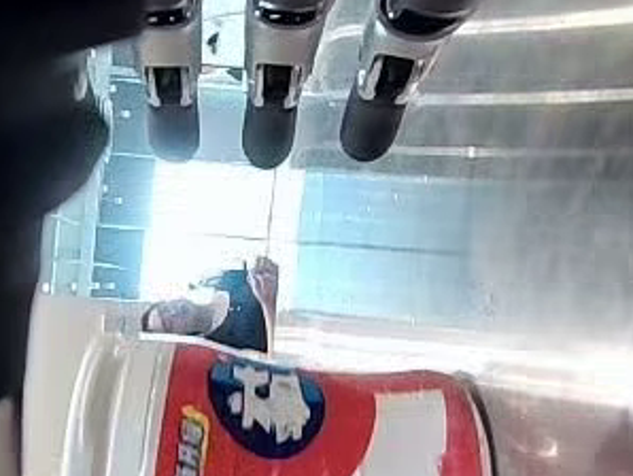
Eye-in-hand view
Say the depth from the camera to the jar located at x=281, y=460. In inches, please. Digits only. 6.1
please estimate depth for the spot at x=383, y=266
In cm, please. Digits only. 27.7
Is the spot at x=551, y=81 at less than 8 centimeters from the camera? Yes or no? no
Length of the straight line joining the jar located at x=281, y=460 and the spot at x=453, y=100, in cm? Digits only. 13.3
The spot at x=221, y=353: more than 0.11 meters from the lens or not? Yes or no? yes
